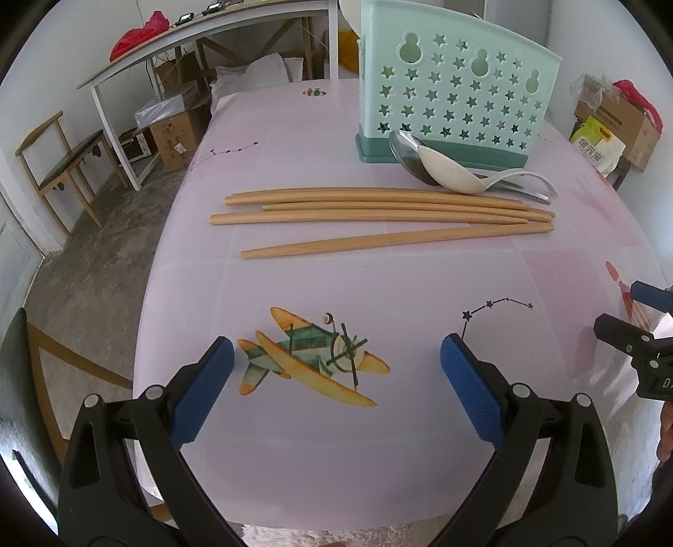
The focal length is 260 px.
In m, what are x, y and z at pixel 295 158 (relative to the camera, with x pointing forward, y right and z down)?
(0.218, -0.038, -0.099)

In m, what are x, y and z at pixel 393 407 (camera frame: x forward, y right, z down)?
(0.101, 0.025, 0.062)

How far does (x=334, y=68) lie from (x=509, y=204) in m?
0.877

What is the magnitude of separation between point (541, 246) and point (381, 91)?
0.171 metres

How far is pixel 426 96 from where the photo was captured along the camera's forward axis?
160mm

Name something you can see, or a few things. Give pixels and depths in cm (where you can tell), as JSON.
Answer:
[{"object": "metal spoon", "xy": [410, 157], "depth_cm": 16.5}, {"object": "wooden chair", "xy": [63, 160]}, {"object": "white spoon", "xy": [450, 170], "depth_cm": 16.1}, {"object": "mint-green utensil holder", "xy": [458, 97], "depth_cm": 15.7}, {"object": "white desk", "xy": [218, 26]}]

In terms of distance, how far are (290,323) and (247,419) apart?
0.173 ft

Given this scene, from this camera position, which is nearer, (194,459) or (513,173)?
(194,459)

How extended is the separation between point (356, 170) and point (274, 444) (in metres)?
0.198

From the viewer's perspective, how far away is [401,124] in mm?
182

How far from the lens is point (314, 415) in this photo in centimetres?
9.9

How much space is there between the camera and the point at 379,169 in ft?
0.673

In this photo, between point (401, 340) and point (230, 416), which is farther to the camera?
point (401, 340)

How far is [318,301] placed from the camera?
0.438ft

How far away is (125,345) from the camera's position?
573 millimetres

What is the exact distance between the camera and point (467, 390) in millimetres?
81

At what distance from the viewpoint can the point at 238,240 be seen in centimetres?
15.9

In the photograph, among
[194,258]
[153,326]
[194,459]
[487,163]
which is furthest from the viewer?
[487,163]
